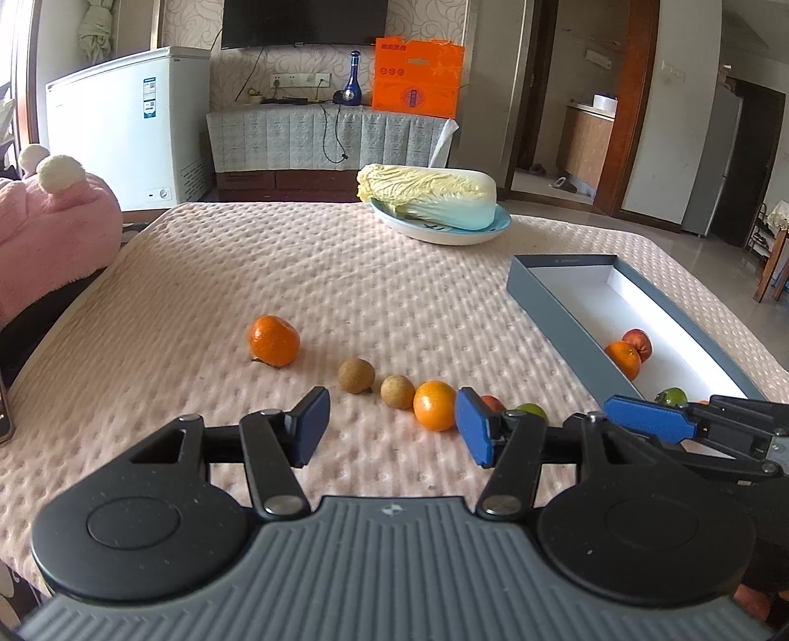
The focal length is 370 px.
[request] From the viewpoint of someone looking back toward the camera, is the orange at <275, 341> left of the red fruit at <636, 337>? Answer in JSON.
[reply] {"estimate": "no"}
[request] If the robot grabbed at the view's centre and missed the green fruit at <672, 397>, on which side of the green fruit at <672, 397> did that attempt land, left or right? Answer in JSON.
[reply] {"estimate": "left"}
[request] If I drag the orange at <275, 341> straight away from the red fruit at <636, 337>, which way does it move in the image, left or right? Answer in JSON.
[reply] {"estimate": "left"}
[request] If this photo were flipped left to right, which half would the green fruit at <672, 397> appear in, left or right? Answer in JSON.
[reply] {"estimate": "left"}
